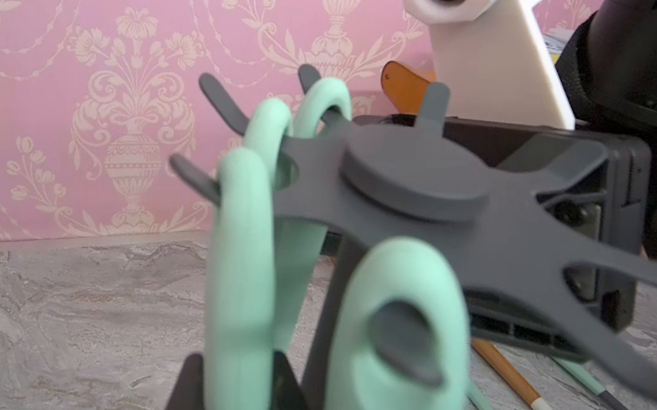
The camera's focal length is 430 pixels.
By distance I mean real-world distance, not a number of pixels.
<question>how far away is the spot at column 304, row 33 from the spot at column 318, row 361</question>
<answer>The spot at column 318, row 361 and the spot at column 304, row 33 are 549 mm apart.</answer>
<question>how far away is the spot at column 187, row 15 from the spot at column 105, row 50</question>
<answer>The spot at column 105, row 50 and the spot at column 187, row 15 are 114 mm apart.</answer>
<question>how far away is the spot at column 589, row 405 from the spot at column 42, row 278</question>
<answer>The spot at column 42, row 278 and the spot at column 589, row 405 are 687 mm apart.</answer>
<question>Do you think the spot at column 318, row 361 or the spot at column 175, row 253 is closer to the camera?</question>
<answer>In the depth comparison of the spot at column 318, row 361 and the spot at column 175, row 253, the closer one is the spot at column 318, row 361.</answer>
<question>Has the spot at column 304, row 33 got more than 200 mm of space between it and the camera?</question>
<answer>Yes</answer>
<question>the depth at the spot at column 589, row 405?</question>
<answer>The estimated depth of the spot at column 589, row 405 from the camera is 629 mm.</answer>
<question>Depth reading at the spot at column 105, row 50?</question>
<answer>From the lens, the spot at column 105, row 50 is about 486 mm away.</answer>
